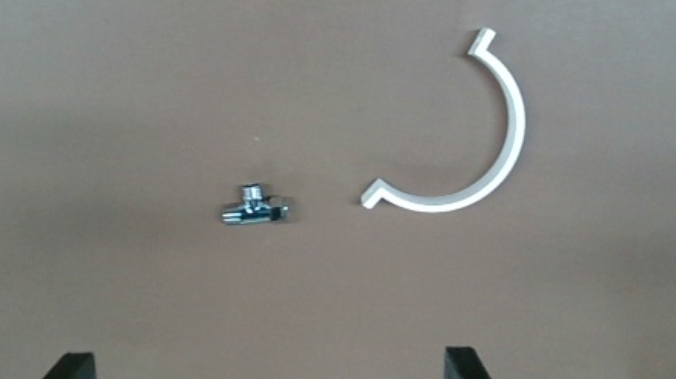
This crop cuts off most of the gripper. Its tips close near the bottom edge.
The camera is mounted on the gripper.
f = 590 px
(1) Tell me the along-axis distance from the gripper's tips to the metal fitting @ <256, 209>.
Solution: 389 millimetres
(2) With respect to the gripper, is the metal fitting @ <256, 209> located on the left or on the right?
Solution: left
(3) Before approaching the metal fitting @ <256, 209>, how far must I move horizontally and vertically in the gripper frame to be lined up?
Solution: left 41 millimetres, down 36 millimetres
